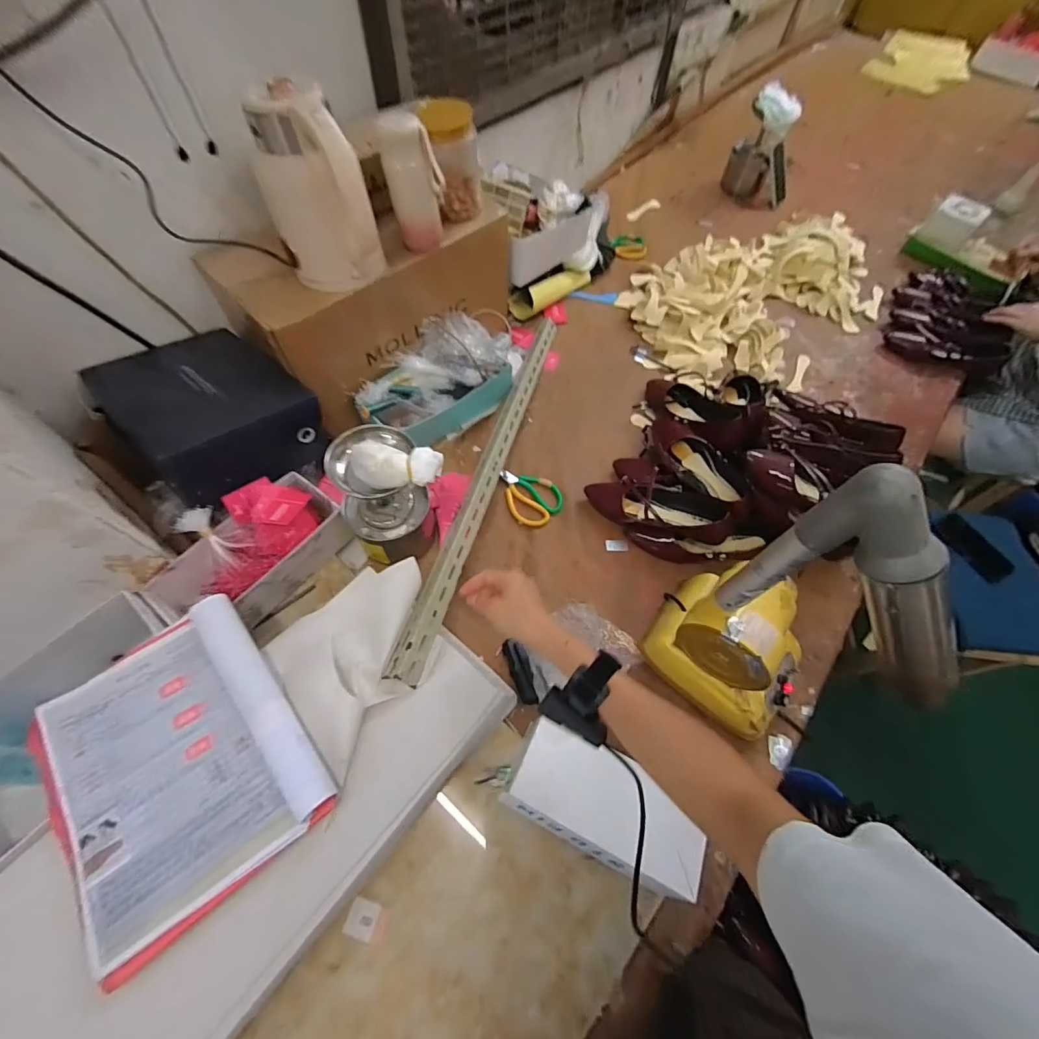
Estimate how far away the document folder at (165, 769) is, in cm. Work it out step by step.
Edge pixels: (82, 933), (329, 771)
Actual size ≈ 33.9 cm
Size in pixels = sqrt((329 - 82)^2 + (933 - 771)^2) = 295 px
Focal length ≈ 460 px
Depth = focal length * actual size / size in pixels = 460 * 33.9 / 295 = 52.9 cm
